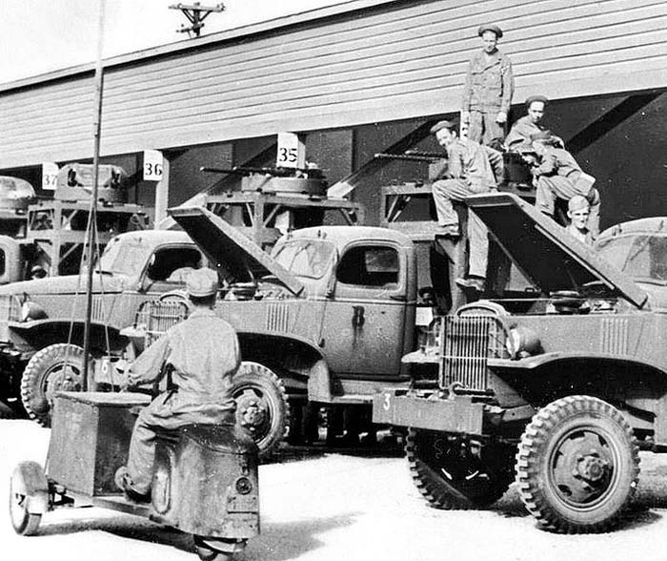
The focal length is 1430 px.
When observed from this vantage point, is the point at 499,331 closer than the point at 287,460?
Yes

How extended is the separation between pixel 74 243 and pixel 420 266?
6.13 metres

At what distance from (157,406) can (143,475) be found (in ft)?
1.34

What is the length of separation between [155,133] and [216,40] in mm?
2577

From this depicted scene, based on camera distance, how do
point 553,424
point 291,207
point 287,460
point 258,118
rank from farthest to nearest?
point 258,118, point 291,207, point 287,460, point 553,424

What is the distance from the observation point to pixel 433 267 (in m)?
13.1

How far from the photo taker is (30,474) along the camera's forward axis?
26.3ft

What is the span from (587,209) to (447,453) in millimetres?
2734

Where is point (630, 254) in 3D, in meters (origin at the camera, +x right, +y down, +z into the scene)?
(2.12, -0.19, 10.21)

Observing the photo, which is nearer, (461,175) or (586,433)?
(586,433)

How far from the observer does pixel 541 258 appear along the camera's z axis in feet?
32.8

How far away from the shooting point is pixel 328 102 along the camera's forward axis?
1975 centimetres

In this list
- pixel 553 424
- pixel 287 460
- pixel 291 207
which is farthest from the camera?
pixel 291 207

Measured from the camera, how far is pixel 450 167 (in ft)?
42.9

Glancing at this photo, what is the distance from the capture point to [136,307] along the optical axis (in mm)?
14969

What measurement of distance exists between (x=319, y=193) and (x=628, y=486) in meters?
8.87

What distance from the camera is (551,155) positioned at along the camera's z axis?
13.4 m

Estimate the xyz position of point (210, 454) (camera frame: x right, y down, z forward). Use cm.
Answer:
(-61, 86, 709)

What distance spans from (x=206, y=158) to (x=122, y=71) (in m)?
2.16

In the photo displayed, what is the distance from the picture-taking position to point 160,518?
7375 mm

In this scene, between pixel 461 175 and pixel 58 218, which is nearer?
pixel 461 175

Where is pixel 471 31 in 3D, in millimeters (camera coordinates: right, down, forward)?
(1663, -2999, 17312)

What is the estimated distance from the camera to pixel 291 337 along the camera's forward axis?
11.9 metres
